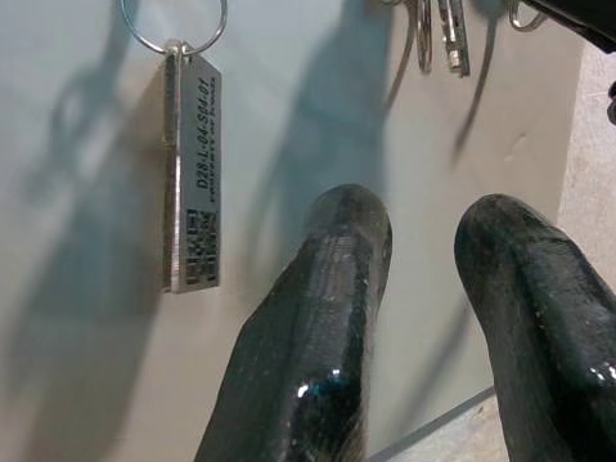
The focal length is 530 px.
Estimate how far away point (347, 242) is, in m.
0.078
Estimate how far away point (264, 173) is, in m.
0.136
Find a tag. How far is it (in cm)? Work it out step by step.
Position in the image: (190, 77)
Opposite edges: (191, 55), (192, 290)
Size in the image = sqrt((192 - 191)^2 + (290 - 55)^2) = 235 px
Real size: about 4.8 cm
Distance = focal length * real size / size in the image = 530 * 4.8 / 235 = 10.8 cm
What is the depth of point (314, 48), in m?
0.139
